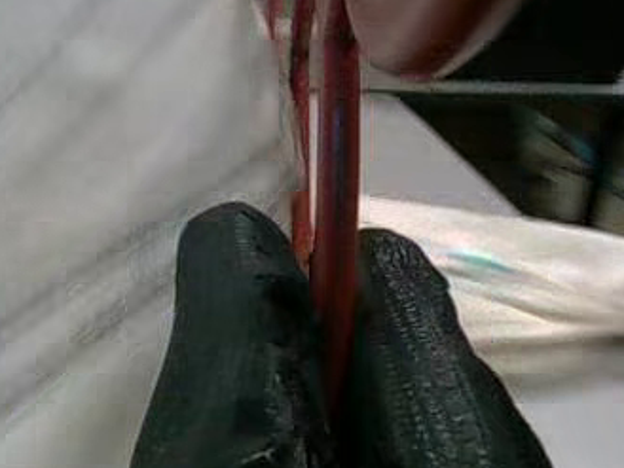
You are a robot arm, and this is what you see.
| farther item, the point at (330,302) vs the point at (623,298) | the point at (623,298) |
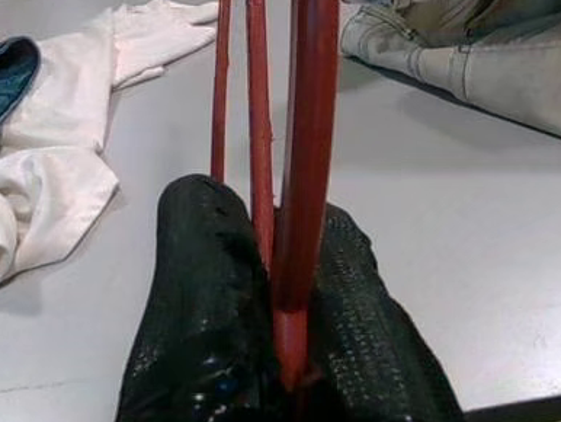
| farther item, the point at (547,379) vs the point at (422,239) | the point at (422,239) |
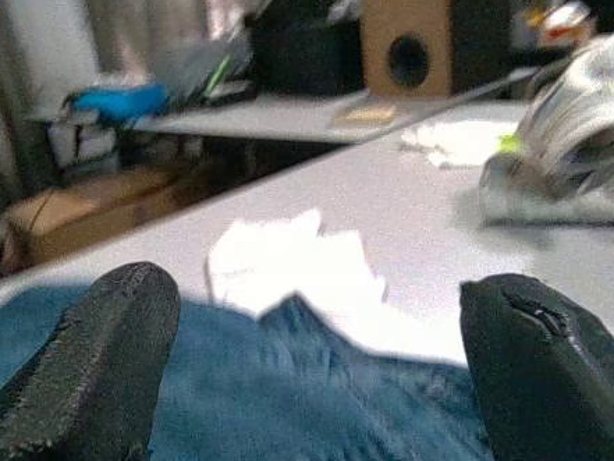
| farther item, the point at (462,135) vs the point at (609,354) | the point at (462,135) |
